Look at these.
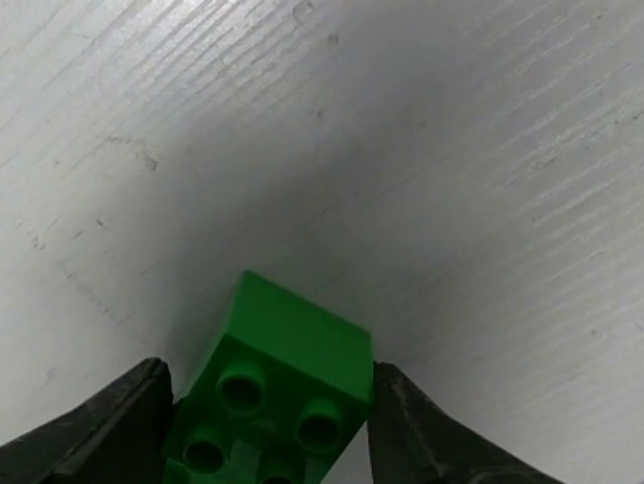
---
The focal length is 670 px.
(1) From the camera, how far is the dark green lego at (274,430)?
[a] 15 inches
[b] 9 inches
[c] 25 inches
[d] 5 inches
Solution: d
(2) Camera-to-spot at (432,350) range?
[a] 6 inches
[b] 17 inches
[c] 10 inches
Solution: a
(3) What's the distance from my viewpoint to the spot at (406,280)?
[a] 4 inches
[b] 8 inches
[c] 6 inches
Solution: c
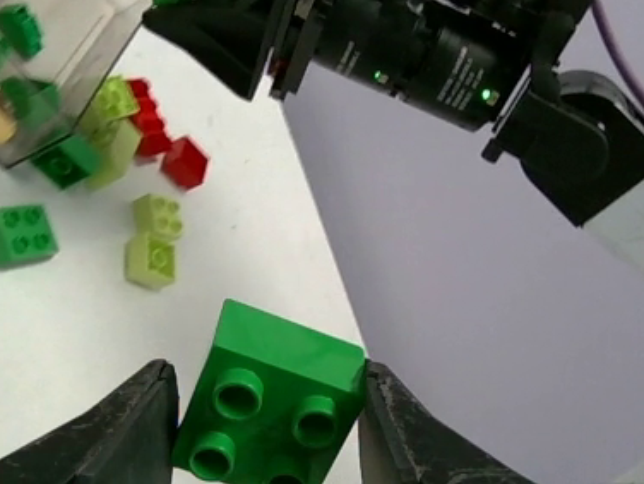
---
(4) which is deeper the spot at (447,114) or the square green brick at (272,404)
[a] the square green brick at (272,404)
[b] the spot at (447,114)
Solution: b
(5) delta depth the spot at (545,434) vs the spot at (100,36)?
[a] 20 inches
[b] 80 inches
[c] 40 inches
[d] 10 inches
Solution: d
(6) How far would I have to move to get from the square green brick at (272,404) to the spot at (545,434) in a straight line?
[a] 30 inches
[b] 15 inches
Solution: a
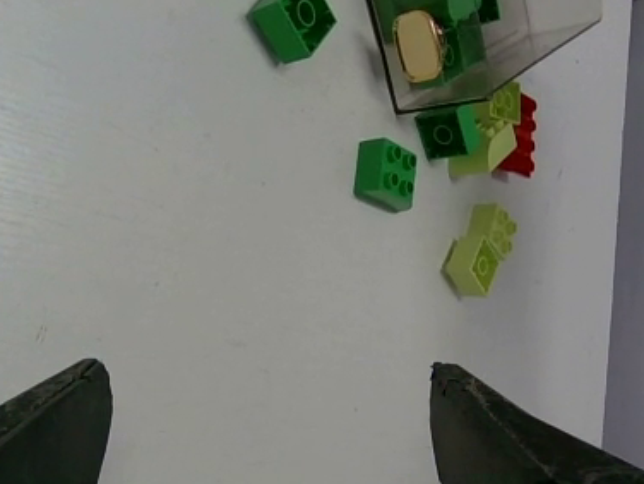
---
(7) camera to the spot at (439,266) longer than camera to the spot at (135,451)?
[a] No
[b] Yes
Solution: b
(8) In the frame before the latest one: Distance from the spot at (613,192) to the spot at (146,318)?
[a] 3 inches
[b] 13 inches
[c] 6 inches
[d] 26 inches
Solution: b
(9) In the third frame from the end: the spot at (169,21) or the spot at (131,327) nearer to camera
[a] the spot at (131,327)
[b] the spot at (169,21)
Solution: b
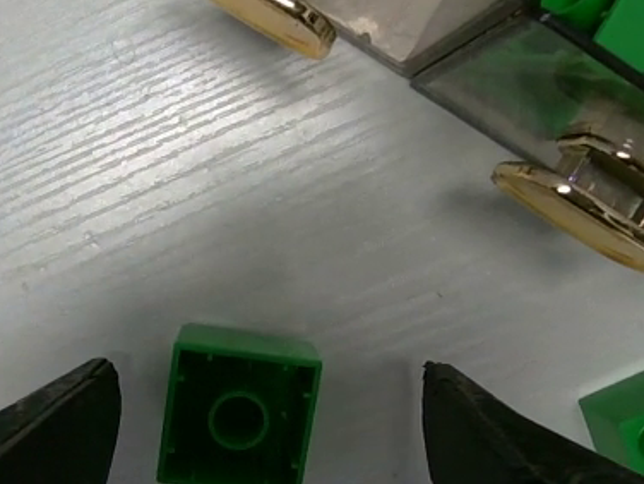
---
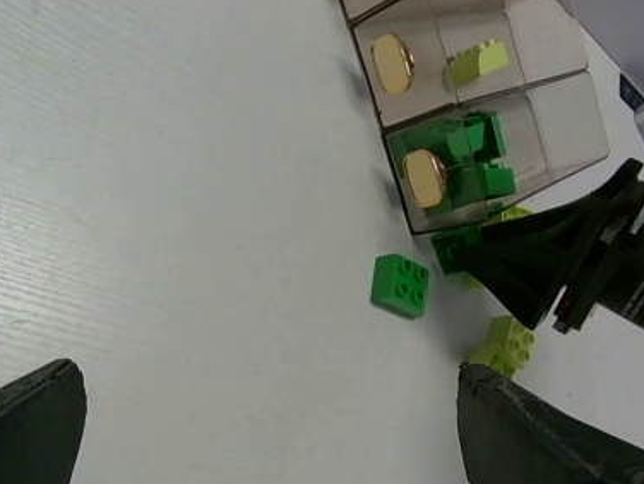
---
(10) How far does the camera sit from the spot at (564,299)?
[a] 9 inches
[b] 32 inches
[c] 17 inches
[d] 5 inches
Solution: c
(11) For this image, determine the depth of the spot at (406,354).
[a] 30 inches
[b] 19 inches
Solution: b
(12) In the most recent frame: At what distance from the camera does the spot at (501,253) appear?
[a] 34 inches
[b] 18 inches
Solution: b
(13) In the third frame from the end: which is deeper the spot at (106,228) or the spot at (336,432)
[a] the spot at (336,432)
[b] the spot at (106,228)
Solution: a
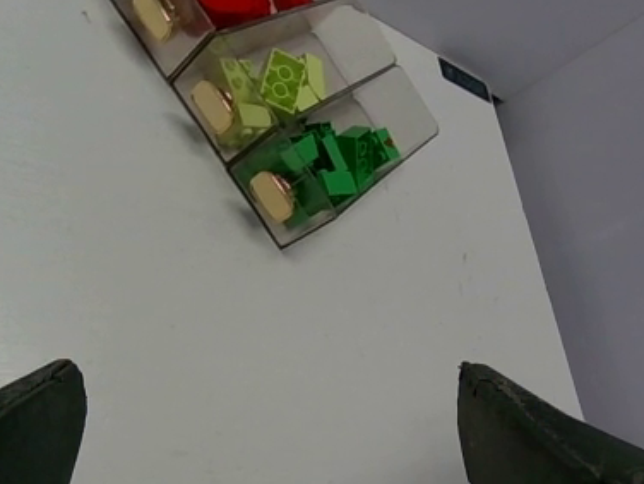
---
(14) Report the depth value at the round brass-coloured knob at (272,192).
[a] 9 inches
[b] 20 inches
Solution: b
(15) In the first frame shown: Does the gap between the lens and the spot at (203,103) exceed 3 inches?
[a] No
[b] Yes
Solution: b
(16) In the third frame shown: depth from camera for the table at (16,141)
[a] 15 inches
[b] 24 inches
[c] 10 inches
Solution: c
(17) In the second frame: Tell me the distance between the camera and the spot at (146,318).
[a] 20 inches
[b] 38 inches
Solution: a
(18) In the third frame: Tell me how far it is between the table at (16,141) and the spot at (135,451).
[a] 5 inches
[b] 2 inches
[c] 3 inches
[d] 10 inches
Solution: a
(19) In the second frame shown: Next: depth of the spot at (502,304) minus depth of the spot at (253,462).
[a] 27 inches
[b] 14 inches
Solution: a
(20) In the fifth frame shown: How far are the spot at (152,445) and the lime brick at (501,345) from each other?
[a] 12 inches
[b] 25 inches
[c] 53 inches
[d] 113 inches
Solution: a
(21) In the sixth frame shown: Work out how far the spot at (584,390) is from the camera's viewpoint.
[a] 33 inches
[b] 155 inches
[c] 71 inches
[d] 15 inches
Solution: a
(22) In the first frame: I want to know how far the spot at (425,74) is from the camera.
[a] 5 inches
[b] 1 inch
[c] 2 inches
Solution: a
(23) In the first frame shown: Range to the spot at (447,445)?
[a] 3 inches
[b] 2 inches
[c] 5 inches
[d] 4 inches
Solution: d
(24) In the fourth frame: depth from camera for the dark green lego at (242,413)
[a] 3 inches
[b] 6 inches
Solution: b
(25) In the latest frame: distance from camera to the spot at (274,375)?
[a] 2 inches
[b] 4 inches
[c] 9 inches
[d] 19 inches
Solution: d
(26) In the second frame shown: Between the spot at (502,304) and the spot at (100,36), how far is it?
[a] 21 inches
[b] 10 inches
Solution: a
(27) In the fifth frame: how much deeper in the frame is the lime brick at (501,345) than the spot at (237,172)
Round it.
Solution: 5 inches.
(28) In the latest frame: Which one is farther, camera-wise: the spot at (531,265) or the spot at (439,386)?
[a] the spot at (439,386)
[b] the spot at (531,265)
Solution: b
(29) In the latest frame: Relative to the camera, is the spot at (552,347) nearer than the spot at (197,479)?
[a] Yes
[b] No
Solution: b
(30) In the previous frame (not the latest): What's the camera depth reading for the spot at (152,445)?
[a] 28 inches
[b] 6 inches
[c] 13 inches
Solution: c
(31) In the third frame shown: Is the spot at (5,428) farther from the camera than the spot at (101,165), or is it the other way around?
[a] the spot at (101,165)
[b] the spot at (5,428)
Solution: a
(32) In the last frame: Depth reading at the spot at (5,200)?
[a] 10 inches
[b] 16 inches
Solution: b
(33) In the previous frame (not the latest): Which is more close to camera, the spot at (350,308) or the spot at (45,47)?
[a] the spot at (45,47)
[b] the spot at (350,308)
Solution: a
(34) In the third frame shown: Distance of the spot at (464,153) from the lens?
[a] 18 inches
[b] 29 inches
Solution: a
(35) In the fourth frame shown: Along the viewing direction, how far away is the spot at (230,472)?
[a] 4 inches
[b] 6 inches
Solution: b
